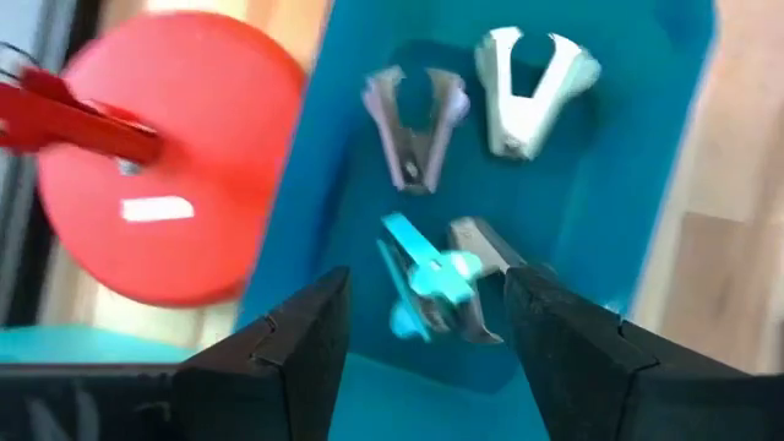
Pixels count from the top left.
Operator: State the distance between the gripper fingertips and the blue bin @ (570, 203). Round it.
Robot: roughly 0.11 metres
